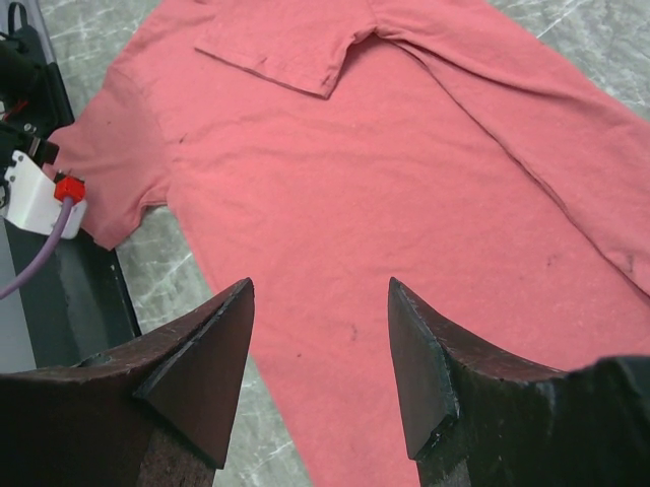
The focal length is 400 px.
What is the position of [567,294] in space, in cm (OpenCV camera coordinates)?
(18.7, 4.2, 31.6)

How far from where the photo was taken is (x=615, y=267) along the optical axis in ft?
1.027

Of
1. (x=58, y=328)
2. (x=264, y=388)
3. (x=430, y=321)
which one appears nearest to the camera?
(x=430, y=321)

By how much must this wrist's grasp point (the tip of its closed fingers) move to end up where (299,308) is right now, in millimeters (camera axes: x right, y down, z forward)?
(-26, 43, 217)

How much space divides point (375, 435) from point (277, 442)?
8.5 cm

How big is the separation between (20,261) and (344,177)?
38.7 centimetres

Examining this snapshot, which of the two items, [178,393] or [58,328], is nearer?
[178,393]

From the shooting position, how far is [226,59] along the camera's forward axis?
0.460 metres

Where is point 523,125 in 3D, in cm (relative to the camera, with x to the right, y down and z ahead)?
(17.1, -10.4, 35.6)

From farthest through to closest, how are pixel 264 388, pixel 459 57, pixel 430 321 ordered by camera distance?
1. pixel 459 57
2. pixel 264 388
3. pixel 430 321

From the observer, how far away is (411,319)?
0.342 ft

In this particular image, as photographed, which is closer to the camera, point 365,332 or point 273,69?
point 365,332

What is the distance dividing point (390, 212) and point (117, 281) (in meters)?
0.295

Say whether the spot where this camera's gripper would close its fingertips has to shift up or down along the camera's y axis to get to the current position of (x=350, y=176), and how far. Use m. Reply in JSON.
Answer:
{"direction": "up", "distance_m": 0.082}

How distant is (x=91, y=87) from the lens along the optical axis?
510 mm

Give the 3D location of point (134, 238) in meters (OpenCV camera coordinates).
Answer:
(-0.216, -0.003, 0.432)

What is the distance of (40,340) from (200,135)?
0.916ft

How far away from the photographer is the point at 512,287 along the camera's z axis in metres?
0.327

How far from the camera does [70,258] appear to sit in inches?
17.40

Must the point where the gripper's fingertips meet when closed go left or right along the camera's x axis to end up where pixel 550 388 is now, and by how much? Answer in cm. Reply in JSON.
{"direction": "right", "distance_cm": 2.8}

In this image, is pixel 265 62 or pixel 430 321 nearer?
pixel 430 321

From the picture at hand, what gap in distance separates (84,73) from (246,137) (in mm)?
275

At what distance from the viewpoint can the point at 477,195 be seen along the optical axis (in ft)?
1.158

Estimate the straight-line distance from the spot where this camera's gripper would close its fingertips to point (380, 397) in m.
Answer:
0.217

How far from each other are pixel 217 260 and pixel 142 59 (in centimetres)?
29.2

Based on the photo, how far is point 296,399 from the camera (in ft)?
1.133

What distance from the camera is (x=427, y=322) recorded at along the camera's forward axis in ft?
0.333
